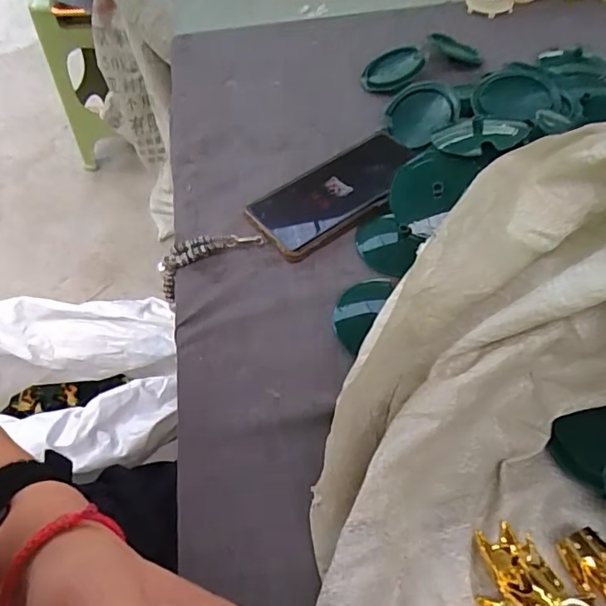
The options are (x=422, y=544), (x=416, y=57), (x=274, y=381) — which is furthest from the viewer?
(x=416, y=57)

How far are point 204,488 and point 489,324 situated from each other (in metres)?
0.198

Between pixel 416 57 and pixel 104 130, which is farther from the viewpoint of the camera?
pixel 104 130

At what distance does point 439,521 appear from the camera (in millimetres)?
283

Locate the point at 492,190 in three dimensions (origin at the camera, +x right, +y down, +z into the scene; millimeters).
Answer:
(109, -64, 292)

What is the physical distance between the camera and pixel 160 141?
1.380 m

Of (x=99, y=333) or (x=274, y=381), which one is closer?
(x=274, y=381)

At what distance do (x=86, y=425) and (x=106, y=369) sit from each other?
207 millimetres

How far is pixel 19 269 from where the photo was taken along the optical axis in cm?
144.1

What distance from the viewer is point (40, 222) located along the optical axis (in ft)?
4.977

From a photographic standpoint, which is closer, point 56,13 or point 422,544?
point 422,544

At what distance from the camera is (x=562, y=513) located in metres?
0.294

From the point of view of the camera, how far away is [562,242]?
1.035 ft

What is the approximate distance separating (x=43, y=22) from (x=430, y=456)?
5.439 ft

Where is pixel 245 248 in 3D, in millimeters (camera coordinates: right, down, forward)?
(-47, -44, 420)

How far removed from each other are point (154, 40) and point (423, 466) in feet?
3.797

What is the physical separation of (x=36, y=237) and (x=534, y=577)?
1.553m

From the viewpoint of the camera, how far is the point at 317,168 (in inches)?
18.06

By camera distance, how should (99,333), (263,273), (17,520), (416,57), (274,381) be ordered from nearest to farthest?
(17,520), (274,381), (263,273), (416,57), (99,333)

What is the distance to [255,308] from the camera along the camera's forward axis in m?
0.386

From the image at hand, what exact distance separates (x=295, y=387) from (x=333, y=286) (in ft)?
0.283

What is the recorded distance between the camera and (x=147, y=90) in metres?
1.271

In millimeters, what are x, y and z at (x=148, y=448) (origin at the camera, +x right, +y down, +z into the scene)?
(-145, 137, 480)
